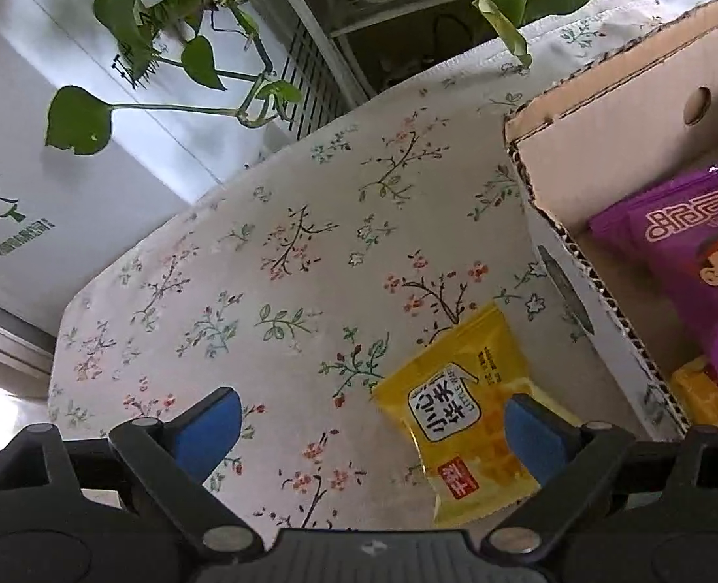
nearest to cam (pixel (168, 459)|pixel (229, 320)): Pixel (168, 459)
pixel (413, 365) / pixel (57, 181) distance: 324 mm
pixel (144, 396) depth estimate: 295 mm
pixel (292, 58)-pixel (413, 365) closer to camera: Pixel (413, 365)
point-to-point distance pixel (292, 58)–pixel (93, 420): 451 mm
